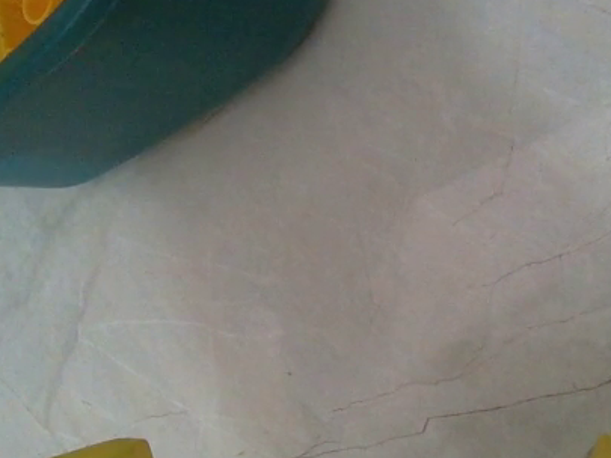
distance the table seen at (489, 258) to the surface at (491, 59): 0.044 meters.
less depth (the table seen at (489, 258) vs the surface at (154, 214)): The table seen at (489, 258).
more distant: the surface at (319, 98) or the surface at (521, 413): The surface at (319, 98).
